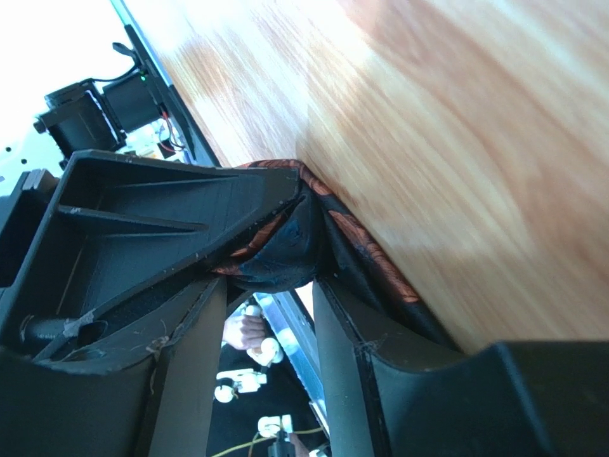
depth to point (77, 69) (centimeters): 73.9
depth to point (204, 112) (centimeters): 30.5
depth to point (301, 82) (centimeters): 11.0
depth to point (559, 351) (centimeters): 3.6
